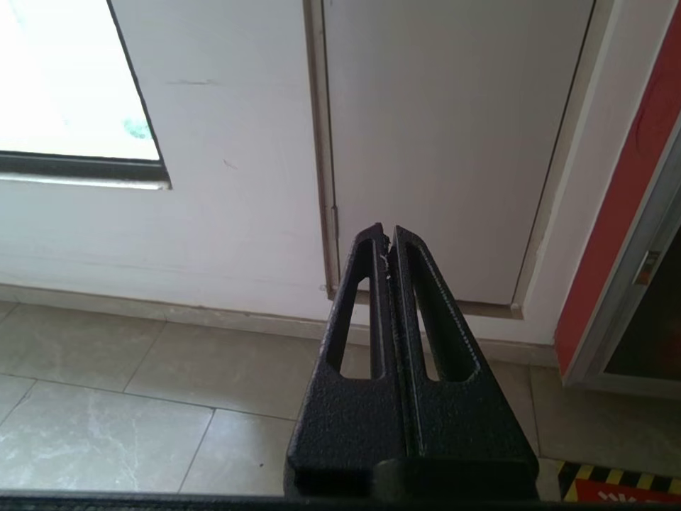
Operator: Let me know the depth of the surface at (x=42, y=397). Answer in metres. Just the number.
Robot: 1.35
Operator: Is the camera more than 2.9 m away from the surface at (x=513, y=305)? Return a boolean.
Robot: false
Operator: Is the surface at (x=73, y=177) at less than 0.6 m from the camera? Return a boolean.
Robot: false
Operator: is the surface at (x=221, y=307) closer than 1 m to the camera
Return a boolean.
Robot: false
